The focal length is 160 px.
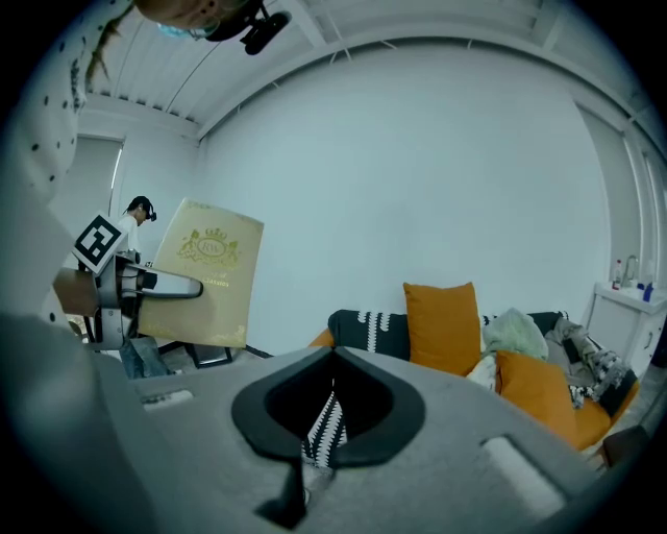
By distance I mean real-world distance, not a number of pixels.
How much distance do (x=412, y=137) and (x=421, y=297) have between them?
34.05 inches

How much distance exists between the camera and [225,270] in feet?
0.728

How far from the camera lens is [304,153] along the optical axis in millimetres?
931

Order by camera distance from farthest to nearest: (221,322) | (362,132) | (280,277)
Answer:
(280,277) > (362,132) > (221,322)

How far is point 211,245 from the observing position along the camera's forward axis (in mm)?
215

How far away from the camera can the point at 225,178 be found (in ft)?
4.119

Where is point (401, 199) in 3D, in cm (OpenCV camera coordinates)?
(33.8, -35.6, 75.4)

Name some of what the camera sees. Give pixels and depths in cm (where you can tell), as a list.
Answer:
- sofa [591, 422]
- book [203, 271]: 20.0 cm

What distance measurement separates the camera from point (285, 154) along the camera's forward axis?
989 millimetres

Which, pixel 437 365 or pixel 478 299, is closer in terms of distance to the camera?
pixel 437 365

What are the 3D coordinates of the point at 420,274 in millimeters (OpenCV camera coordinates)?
(427, 35, 754)

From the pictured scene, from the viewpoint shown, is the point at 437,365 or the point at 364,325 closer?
the point at 437,365

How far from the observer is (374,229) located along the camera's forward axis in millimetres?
823

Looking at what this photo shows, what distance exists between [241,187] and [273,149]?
1.422 ft

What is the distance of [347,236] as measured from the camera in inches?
34.64

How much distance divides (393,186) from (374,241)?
12.46 inches

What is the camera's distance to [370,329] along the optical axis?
0.800m

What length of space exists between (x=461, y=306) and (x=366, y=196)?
714 mm
